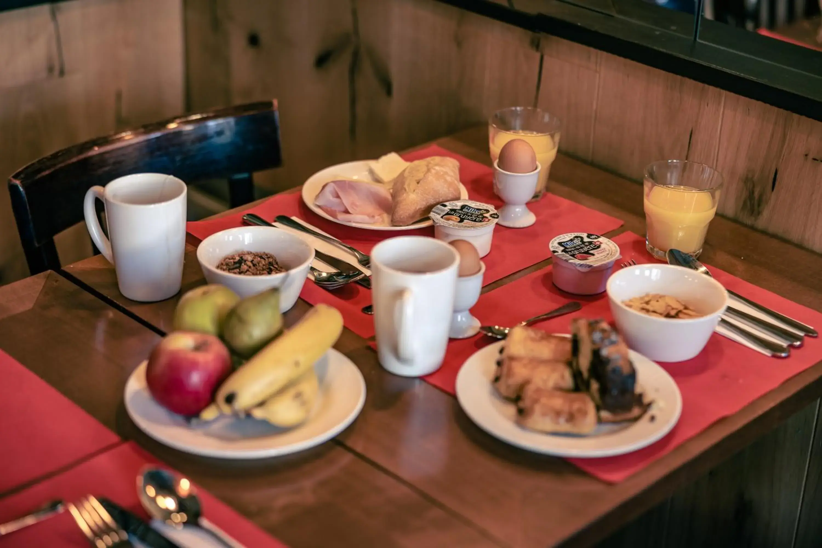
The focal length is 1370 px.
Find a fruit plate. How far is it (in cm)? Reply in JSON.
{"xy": [251, 429], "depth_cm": 106.2}
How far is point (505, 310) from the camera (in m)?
1.24
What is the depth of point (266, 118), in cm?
158.9
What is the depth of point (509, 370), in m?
1.08
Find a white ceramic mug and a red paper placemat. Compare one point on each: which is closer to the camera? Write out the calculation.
White ceramic mug: at (413, 301), depth ≈ 108.2 cm
Red paper placemat: at (479, 188), depth ≈ 148.0 cm
Depths: 108.2 < 148.0
Closer: white ceramic mug
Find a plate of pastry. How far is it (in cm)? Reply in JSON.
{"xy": [568, 392], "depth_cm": 106.9}
